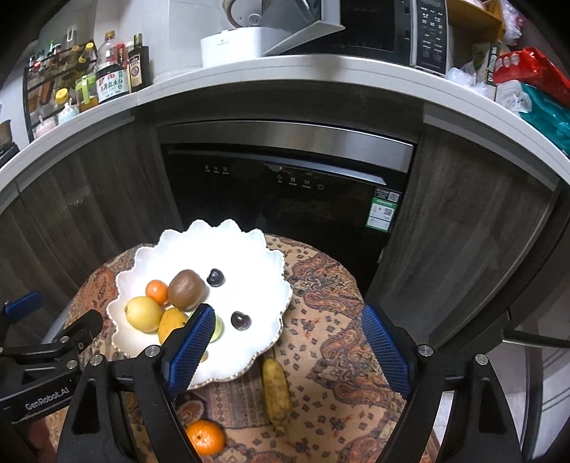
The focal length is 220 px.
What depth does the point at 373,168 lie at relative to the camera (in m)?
0.33

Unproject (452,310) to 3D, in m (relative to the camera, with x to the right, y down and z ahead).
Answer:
(0.436, 0.173, 0.445)

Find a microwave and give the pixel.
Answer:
(392,28)

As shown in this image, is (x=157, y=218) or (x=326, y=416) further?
(x=157, y=218)

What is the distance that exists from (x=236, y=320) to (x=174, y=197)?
48.4 centimetres

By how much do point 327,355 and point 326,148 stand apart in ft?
1.05

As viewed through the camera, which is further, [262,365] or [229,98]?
[229,98]

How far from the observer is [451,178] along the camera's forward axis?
27.4 centimetres

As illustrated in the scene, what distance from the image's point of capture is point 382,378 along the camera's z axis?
0.25 metres

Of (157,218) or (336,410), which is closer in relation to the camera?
(336,410)

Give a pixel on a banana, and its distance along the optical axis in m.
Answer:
[275, 390], 0.220 m

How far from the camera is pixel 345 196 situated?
0.39 metres

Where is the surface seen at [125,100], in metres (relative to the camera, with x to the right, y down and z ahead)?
(-0.400, -0.357, 0.337)

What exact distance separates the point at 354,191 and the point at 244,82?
0.28 meters

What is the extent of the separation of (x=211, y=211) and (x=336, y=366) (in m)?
0.49

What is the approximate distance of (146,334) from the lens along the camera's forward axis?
268mm

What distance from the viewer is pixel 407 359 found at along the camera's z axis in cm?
6.5

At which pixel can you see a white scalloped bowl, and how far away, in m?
(257, 249), 0.355 m

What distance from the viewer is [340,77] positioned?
9.04 inches

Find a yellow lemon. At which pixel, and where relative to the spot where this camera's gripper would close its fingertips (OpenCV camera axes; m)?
[144, 313], offset (-0.205, 0.061, 0.124)

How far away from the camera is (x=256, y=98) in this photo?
322 millimetres
